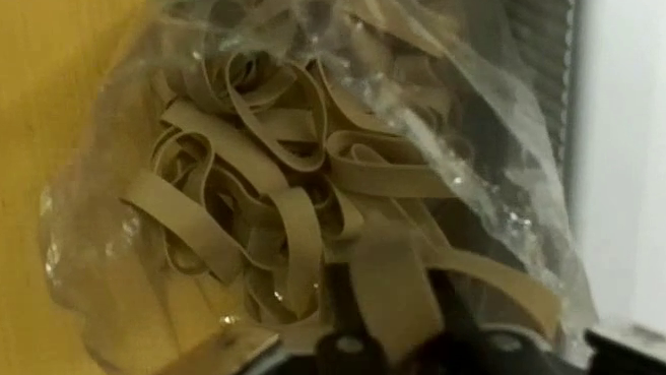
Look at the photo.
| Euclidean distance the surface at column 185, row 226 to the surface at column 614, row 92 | 142 mm |
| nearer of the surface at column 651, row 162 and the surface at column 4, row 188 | the surface at column 651, row 162 |
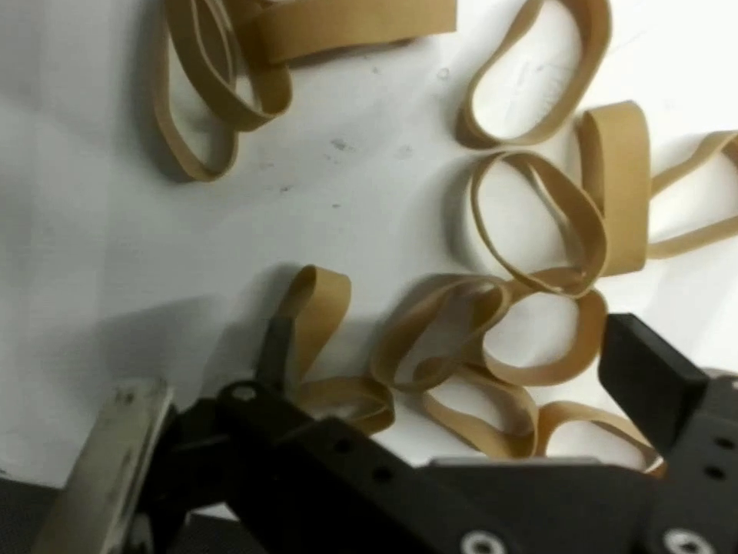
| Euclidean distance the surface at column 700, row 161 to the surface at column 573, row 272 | 49 mm |
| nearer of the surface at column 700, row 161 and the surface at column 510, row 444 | the surface at column 700, row 161 |
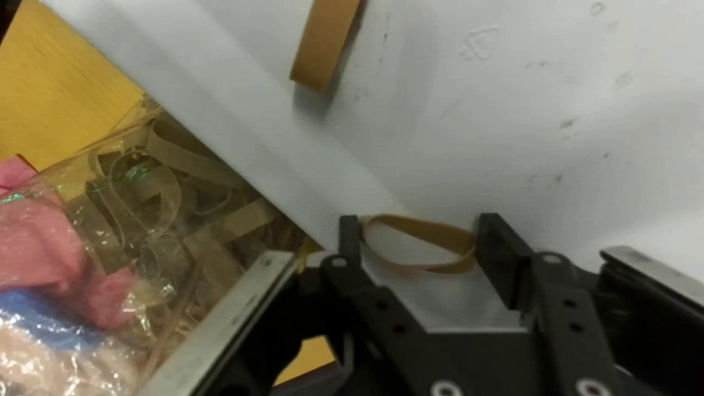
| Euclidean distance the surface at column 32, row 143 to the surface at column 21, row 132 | 13 mm |
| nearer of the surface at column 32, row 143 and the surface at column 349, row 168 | the surface at column 349, row 168 |
